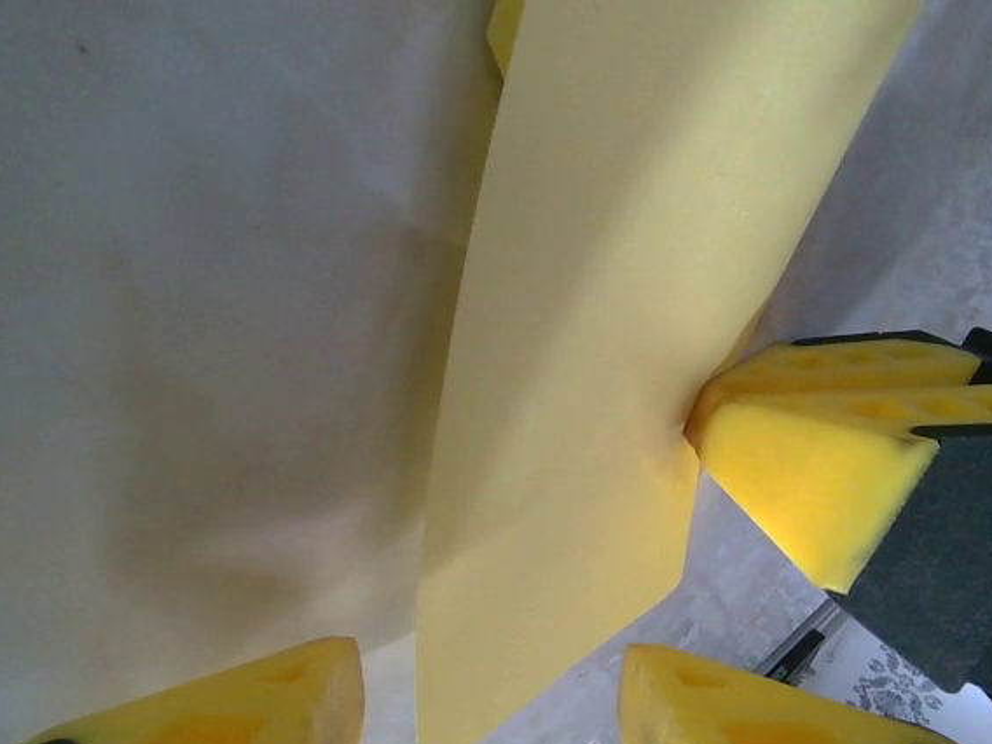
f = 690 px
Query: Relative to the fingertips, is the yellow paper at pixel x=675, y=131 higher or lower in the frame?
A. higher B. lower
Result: A.
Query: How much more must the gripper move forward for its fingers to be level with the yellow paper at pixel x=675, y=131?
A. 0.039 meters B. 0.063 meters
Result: A.
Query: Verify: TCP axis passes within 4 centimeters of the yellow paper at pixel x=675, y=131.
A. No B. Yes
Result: A.
